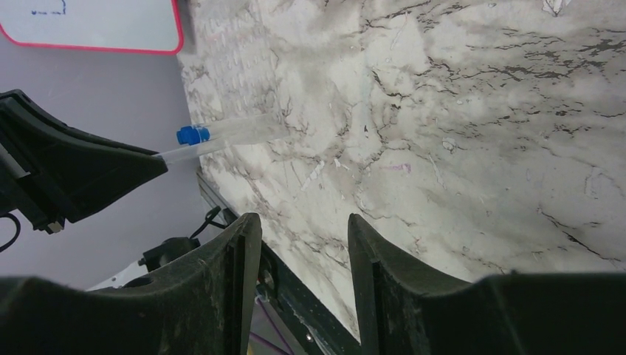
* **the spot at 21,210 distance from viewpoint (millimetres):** 231
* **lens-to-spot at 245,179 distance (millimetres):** 449
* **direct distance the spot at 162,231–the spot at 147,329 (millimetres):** 767
